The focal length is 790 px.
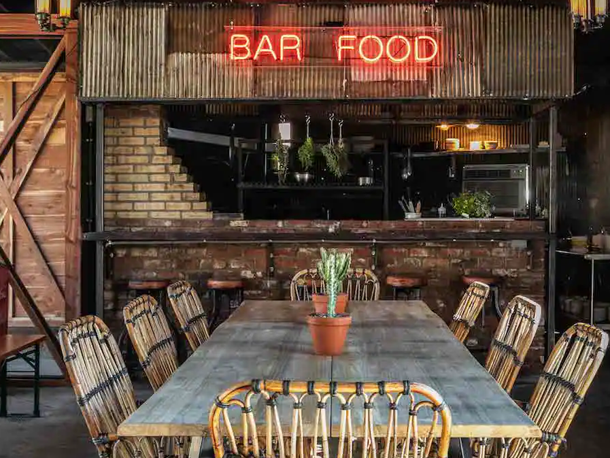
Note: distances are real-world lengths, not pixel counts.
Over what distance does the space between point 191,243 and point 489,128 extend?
511 centimetres

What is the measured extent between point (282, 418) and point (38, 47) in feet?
25.9

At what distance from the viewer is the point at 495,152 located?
10494mm

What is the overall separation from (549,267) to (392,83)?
6.88 ft

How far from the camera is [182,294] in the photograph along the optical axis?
428 cm

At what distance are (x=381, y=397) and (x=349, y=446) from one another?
53 cm

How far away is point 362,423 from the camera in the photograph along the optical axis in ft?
7.20

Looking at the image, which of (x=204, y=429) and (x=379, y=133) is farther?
(x=379, y=133)

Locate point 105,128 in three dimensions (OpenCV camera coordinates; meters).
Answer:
(-1.82, -0.92, 7.26)

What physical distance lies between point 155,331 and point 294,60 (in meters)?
3.65

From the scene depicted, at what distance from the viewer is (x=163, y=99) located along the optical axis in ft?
22.0

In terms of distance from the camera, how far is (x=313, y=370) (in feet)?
9.77

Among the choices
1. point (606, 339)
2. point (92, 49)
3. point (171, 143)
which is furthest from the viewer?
point (171, 143)

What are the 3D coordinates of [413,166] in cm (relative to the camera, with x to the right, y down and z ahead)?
(149, -86, 1076)

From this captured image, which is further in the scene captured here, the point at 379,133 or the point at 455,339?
the point at 379,133

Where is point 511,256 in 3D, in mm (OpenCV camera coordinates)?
(1882, 253, 7136)

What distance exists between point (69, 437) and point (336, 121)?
5.74 m

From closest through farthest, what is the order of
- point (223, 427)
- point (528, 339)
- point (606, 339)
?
point (223, 427), point (606, 339), point (528, 339)

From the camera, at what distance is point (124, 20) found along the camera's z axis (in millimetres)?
6742

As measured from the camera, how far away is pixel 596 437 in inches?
199

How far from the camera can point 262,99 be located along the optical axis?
6665 millimetres

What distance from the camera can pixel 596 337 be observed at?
269 cm

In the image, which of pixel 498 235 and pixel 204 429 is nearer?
pixel 204 429
